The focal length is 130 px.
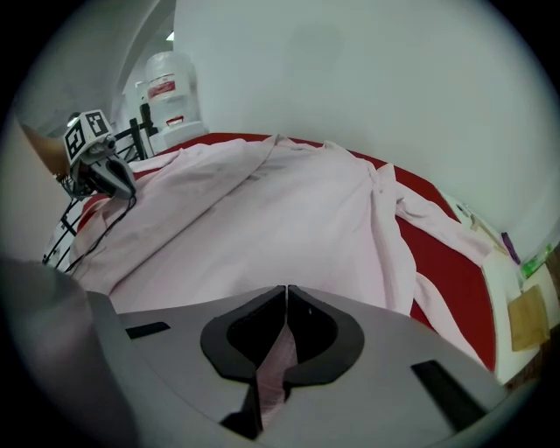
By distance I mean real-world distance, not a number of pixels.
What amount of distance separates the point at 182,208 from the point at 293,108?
1.830ft

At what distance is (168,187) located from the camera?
0.660ft

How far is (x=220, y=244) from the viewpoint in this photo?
0.429ft

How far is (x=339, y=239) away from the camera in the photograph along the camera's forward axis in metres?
0.134

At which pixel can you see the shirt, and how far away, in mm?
(162, 210), 166 mm

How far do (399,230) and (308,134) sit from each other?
1.697 ft

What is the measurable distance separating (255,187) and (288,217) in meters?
0.082

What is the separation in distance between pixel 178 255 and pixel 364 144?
612 mm

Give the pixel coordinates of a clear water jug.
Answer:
(167, 88)

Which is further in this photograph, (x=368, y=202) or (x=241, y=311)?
(x=368, y=202)

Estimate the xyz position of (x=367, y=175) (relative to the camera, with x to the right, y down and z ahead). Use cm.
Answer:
(16.8, -9.8, 24.1)

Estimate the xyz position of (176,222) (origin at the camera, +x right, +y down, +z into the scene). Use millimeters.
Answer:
(-149, 0, 150)

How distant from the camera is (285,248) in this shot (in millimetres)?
128

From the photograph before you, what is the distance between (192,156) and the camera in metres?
0.293

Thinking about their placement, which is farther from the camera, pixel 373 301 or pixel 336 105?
pixel 336 105

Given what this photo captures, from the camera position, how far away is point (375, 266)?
0.108 m

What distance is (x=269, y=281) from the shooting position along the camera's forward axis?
4.16 inches

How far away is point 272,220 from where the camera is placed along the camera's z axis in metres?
0.152

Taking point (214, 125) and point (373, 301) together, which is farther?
point (214, 125)
